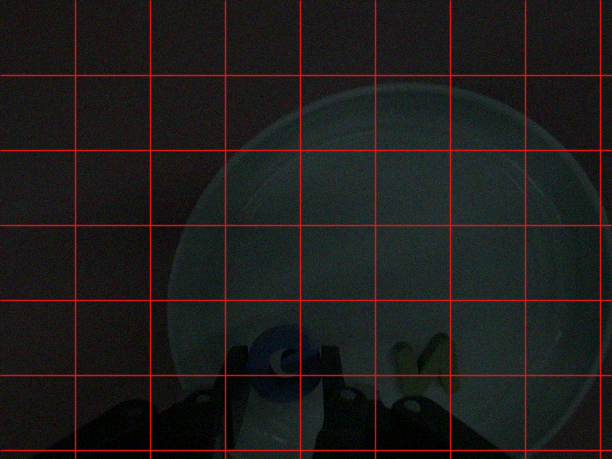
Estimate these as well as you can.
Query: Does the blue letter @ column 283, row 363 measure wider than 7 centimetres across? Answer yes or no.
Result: no
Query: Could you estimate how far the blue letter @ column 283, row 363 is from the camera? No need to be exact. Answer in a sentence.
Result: The camera is separated from the blue letter @ column 283, row 363 by 15 centimetres.
